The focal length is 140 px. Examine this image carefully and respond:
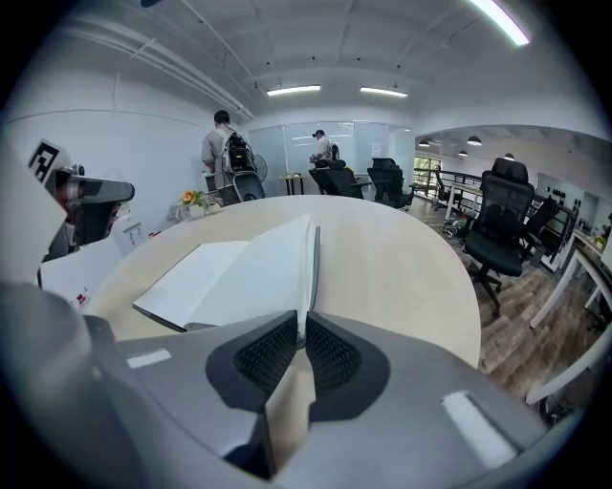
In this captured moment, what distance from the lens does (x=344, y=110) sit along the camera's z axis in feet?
10.775

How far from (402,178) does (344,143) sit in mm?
3088

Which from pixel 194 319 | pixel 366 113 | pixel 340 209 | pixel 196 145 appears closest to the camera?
pixel 194 319

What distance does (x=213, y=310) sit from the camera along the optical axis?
0.483ft

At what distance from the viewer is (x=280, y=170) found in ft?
13.769

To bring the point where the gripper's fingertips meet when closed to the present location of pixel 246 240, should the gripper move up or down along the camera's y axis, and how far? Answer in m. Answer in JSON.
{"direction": "up", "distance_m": 0.056}

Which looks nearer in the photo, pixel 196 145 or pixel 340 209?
pixel 340 209

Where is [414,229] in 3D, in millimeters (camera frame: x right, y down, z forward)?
(274, -30, 310)

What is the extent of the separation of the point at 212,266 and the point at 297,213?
0.321m

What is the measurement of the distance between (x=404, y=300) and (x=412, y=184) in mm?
2373

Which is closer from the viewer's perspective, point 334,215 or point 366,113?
point 334,215

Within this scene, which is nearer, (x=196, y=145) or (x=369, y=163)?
(x=196, y=145)

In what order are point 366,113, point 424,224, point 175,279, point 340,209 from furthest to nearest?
1. point 366,113
2. point 340,209
3. point 424,224
4. point 175,279

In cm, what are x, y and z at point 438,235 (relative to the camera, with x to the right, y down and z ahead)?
(32.1, -1.5, 27.4)

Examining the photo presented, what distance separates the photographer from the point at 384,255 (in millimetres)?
233

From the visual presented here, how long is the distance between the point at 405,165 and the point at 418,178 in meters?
0.708

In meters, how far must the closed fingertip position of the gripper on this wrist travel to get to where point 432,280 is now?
0.201

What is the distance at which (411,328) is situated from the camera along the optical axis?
0.380 feet

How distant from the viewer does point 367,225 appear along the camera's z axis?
0.351m

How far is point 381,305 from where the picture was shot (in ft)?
0.488

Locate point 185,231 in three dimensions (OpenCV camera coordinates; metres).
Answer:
(-0.447, -0.037, 0.445)

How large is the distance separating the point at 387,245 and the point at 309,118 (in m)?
4.807

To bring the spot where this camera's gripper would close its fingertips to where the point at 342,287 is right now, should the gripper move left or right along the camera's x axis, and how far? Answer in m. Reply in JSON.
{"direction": "right", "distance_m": 0.056}

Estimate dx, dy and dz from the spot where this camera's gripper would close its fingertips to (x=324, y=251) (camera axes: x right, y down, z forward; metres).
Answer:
(0.042, -0.035, 0.154)

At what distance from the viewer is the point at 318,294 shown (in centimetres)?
17.3

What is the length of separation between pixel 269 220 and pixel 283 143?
445.0 centimetres

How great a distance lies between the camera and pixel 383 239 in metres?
0.283
